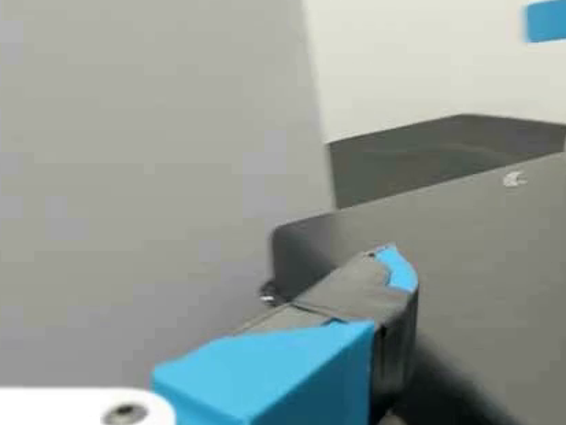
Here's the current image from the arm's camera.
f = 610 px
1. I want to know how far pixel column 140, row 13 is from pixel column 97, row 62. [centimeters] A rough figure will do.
Just about 4 centimeters.
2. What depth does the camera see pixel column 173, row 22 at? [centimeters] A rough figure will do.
The depth is 39 centimeters.
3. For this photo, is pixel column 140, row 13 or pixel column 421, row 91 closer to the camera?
Pixel column 140, row 13, it seems.
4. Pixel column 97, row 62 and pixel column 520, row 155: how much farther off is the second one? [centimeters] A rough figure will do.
by 67 centimeters
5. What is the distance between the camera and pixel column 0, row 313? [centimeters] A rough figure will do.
Its depth is about 37 centimeters.
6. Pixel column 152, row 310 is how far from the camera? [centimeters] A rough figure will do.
The camera is 42 centimeters from pixel column 152, row 310.
